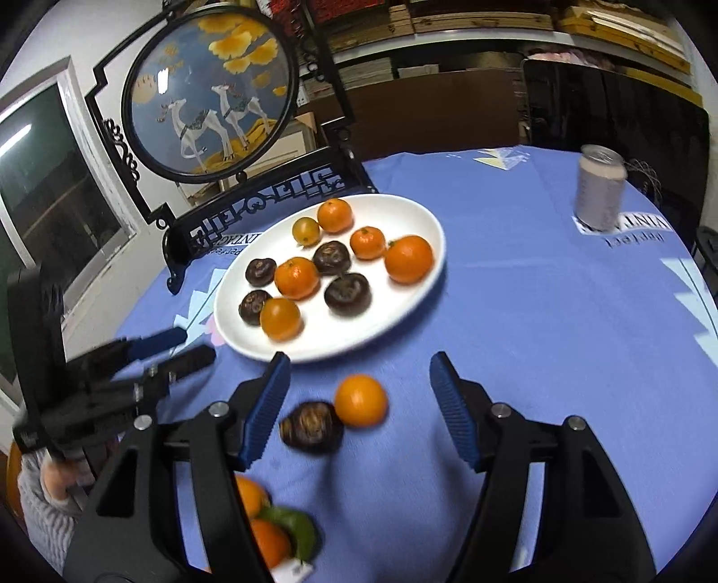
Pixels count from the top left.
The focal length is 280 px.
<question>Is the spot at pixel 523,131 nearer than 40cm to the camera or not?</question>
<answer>No.</answer>
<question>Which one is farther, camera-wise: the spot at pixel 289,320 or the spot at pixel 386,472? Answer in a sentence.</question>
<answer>The spot at pixel 289,320 is more distant.</answer>
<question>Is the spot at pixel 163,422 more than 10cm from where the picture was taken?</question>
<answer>Yes.</answer>
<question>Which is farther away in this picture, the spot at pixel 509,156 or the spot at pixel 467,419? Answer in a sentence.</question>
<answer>The spot at pixel 509,156 lies farther out.</answer>
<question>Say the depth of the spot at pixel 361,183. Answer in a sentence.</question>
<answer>The depth is 40cm.</answer>
